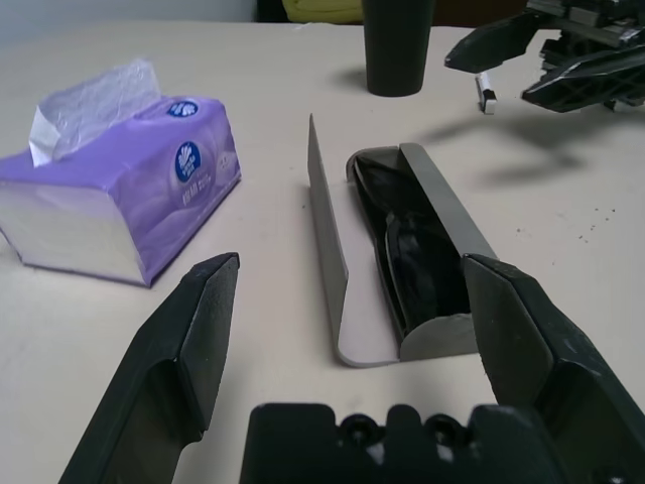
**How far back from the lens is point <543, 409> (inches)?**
3.1 inches

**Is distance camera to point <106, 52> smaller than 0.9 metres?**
yes

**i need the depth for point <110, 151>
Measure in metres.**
0.206 metres

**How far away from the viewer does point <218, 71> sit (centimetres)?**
55.2 centimetres

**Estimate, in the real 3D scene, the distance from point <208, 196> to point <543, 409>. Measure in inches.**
8.7 inches

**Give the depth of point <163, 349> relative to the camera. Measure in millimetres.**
79 millimetres

